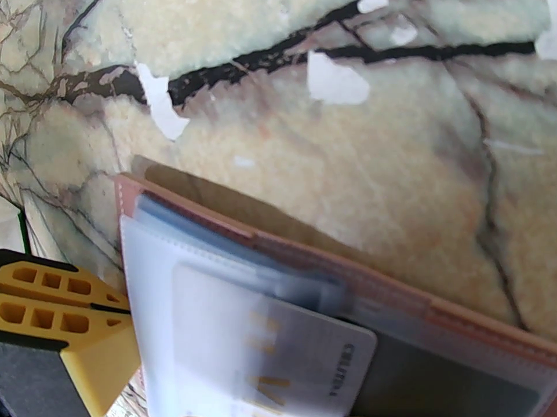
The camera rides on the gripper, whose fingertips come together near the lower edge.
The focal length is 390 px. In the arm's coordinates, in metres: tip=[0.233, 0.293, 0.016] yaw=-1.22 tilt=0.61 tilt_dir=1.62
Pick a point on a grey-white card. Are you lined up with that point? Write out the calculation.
Grey-white card: pixel (301, 353)
Spot straight below the gripper: (298, 391)
Error right in the image ≈ 0.001 m
Error up in the image ≈ 0.014 m
Image right, in the arm's axes = (cos(yaw), sin(yaw)) = (cos(-1.22), sin(-1.22)) = (0.344, -0.939)
Image up, in the arm's axes = (-sin(yaw), cos(yaw)) = (0.939, 0.344)
Move = error right * image right + error up * image up = 0.001 * (0.344, -0.939) + 0.014 * (0.939, 0.344) = (0.013, 0.004) m
Target = tip + move = (0.233, 0.293) + (0.013, 0.004) = (0.246, 0.297) m
Distance to move = sqrt(0.013^2 + 0.004^2) = 0.014 m
Lined up (within 0.02 m)? 0.014 < 0.02, so yes
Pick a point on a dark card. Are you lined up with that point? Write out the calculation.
Dark card: pixel (453, 398)
Spot straight below the gripper: (298, 391)
Error right in the image ≈ 0.039 m
Error up in the image ≈ 0.010 m
Image right, in the arm's axes = (cos(yaw), sin(yaw)) = (cos(-1.22), sin(-1.22)) = (0.344, -0.939)
Image up, in the arm's axes = (-sin(yaw), cos(yaw)) = (0.939, 0.344)
Move = error right * image right + error up * image up = 0.039 * (0.344, -0.939) + 0.010 * (0.939, 0.344) = (0.023, -0.033) m
Target = tip + move = (0.233, 0.293) + (0.023, -0.033) = (0.256, 0.260) m
Distance to move = sqrt(0.023^2 + (-0.033)^2) = 0.040 m
Lined up (within 0.02 m)? 0.040 >= 0.02, so no
